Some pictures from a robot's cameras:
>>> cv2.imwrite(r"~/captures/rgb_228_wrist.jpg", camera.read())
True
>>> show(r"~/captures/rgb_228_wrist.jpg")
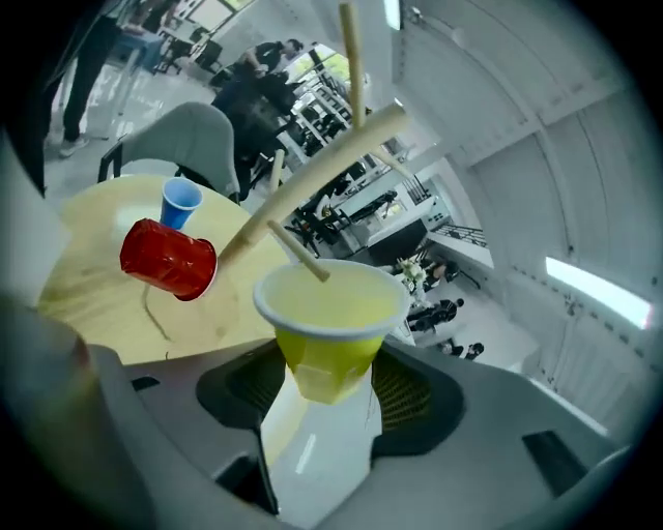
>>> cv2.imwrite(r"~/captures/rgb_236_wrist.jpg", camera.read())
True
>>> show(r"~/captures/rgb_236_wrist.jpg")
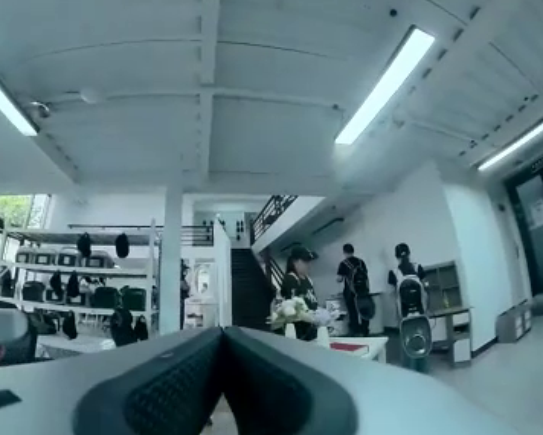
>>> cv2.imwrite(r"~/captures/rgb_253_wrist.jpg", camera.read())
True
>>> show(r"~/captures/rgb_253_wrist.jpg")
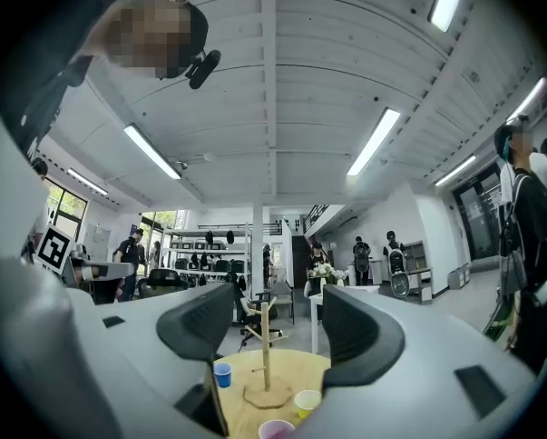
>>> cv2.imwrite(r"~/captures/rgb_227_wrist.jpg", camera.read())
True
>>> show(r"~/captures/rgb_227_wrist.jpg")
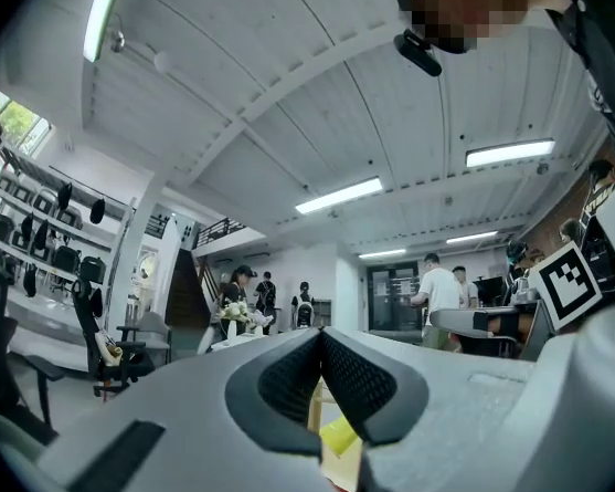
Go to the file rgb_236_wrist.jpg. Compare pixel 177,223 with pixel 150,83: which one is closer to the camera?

pixel 150,83

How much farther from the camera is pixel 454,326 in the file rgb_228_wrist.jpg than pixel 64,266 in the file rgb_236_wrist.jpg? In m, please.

1.11 m

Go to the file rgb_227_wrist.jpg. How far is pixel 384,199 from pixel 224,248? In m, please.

4.66 m

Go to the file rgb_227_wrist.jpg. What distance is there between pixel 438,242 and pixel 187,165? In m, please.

5.90 m

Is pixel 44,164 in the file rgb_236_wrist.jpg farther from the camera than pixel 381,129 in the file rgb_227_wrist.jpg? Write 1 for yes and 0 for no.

1

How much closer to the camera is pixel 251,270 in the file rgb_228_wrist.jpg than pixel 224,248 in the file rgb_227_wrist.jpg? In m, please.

4.64 m

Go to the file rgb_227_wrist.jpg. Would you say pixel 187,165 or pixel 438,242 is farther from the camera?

pixel 438,242

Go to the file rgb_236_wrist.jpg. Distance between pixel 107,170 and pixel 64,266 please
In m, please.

1.51 m

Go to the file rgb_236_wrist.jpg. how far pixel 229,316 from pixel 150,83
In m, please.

4.26 m

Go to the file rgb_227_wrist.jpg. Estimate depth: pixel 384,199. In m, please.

2.45 m

